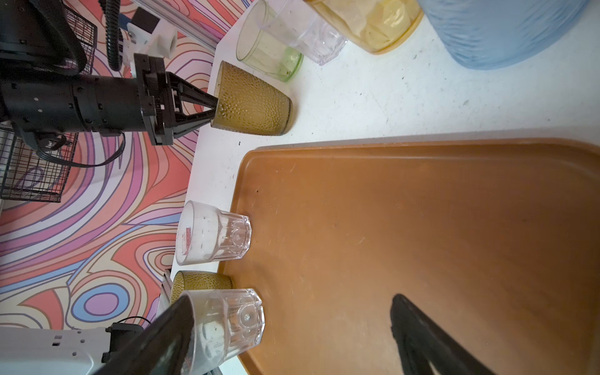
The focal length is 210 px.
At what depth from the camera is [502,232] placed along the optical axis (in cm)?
12.4

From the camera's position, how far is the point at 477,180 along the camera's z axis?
0.449 ft

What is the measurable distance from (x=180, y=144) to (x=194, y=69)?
0.785 feet

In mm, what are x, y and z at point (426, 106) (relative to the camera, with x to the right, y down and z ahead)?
(113, -61, 171)

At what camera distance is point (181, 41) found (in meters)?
0.674

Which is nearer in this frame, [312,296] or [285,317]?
[312,296]

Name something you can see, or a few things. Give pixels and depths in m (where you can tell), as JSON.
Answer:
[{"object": "orange-brown tray", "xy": [422, 227], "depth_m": 0.155}, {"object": "dimpled olive-green glass", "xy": [253, 106]}]

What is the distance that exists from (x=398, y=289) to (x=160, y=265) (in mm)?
724

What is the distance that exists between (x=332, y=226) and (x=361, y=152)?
75 millimetres

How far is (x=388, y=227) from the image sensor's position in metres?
0.174

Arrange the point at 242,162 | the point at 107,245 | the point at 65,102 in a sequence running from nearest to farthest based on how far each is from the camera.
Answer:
the point at 65,102, the point at 242,162, the point at 107,245

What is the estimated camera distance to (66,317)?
539 millimetres

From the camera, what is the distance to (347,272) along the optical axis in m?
0.194

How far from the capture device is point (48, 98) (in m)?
0.203

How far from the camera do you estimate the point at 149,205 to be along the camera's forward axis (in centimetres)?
64.5

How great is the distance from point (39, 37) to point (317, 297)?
0.341 meters

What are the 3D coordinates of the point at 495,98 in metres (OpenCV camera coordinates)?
(0.138, -0.055, 0.140)

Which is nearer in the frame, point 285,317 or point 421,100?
point 421,100
